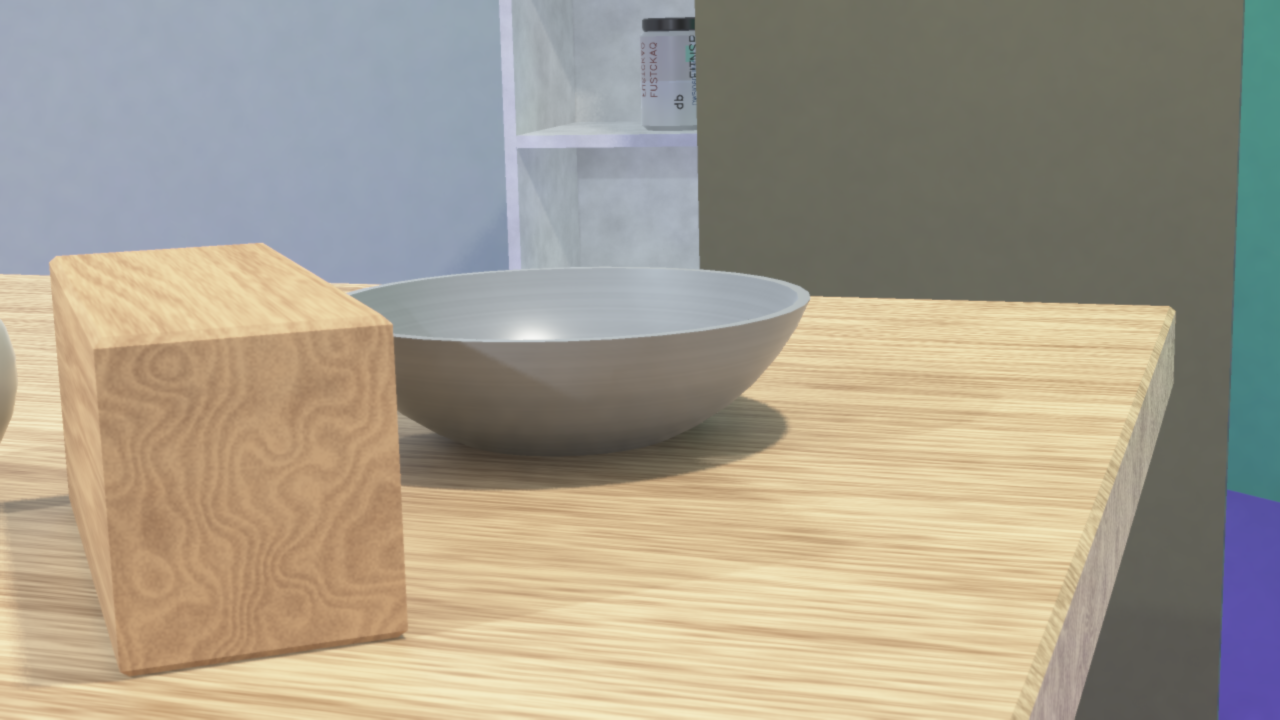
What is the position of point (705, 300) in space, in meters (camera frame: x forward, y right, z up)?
(0.489, 0.018, 0.016)

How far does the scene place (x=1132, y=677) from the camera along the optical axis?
1439 millimetres

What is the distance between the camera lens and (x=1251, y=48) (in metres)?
2.78

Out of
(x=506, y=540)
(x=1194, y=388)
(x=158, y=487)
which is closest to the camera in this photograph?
(x=158, y=487)

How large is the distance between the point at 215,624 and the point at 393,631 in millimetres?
30

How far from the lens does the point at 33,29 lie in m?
2.61

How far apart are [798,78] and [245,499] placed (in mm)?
1198

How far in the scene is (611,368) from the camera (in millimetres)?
393

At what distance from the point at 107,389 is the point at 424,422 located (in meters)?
0.15

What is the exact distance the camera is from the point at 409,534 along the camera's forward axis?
0.36m

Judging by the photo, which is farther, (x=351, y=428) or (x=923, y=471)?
(x=923, y=471)

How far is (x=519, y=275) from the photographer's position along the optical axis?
0.50 meters

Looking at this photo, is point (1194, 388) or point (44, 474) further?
point (1194, 388)

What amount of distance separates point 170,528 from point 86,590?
0.192 feet

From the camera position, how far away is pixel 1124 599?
142.9cm

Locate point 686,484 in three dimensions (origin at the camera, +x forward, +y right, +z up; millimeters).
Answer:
(397, 10, -28)

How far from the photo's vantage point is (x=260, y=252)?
0.38 m
